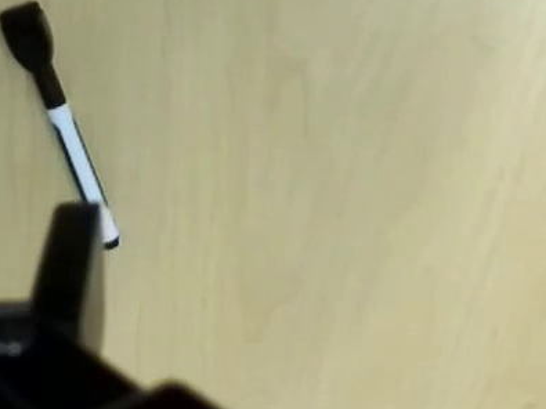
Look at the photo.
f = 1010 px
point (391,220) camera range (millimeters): 484
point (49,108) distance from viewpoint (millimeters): 446
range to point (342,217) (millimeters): 482
